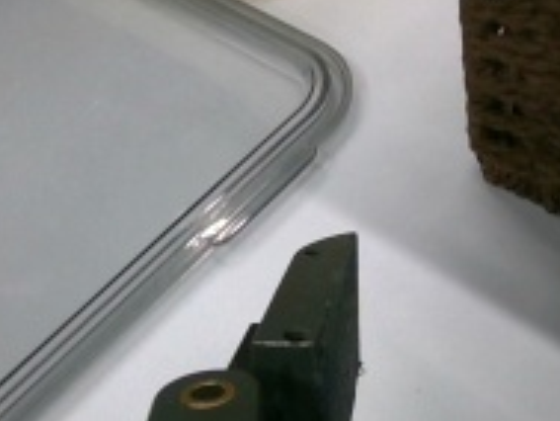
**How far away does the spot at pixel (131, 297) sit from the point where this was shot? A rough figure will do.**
183 mm

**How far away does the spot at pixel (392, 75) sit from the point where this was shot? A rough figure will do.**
211 mm

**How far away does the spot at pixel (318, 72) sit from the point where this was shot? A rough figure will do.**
216 mm

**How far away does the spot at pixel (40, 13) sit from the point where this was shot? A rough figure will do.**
274 mm

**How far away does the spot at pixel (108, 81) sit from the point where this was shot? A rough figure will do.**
241 mm

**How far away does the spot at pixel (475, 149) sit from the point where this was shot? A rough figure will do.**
172 mm

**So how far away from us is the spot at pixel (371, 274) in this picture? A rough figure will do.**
169 mm

